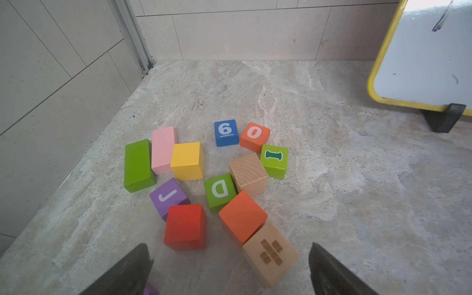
Operator: which way in the cam pic up or down so the jaws face the blue block
Robot: Up
Operator: Sideways, where's the blue block compared to the fingertips?
Robot: 0.004 m to the left
Operator: Question for the scene: gripper goes 0.2 m ahead in its facing direction — is the blue block still beyond it? (yes/no)
Robot: No
